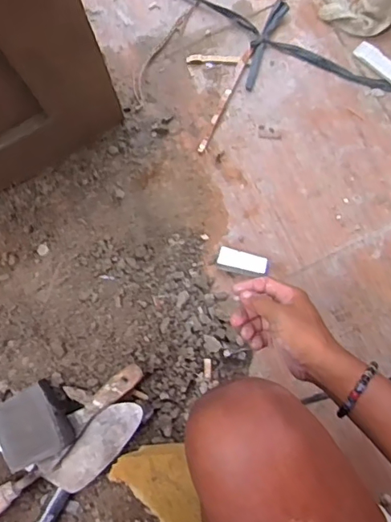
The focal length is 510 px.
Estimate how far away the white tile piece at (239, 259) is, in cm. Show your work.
Edge pixels: (217, 256), (268, 270)
True size: about 7.7 cm
Size in the image = sqrt((268 - 217)^2 + (270 - 256)^2) = 53 px
Distance = focal length * true size / size in the image = 510 * 7.7 / 53 = 74.1 cm
